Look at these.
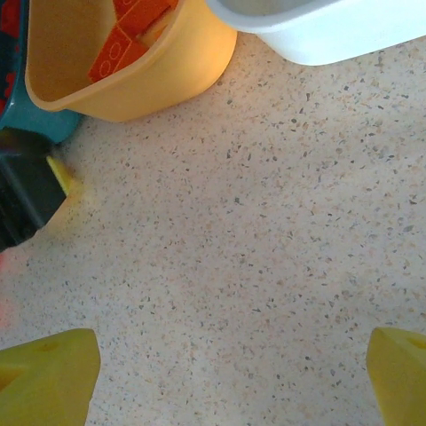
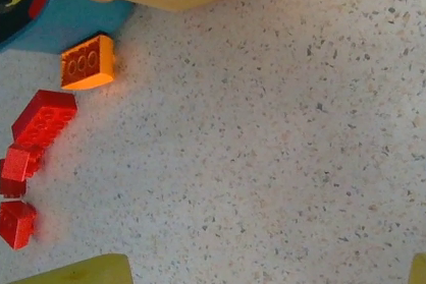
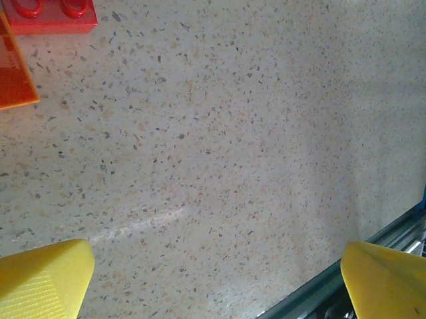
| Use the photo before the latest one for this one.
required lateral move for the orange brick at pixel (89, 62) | Left |
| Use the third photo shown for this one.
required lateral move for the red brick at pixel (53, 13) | Left |
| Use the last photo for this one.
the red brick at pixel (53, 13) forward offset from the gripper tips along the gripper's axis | 4.6 centimeters |
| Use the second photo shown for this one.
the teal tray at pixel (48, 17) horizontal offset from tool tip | Left by 15.0 centimeters |
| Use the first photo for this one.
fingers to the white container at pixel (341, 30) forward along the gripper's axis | 10.2 centimeters |
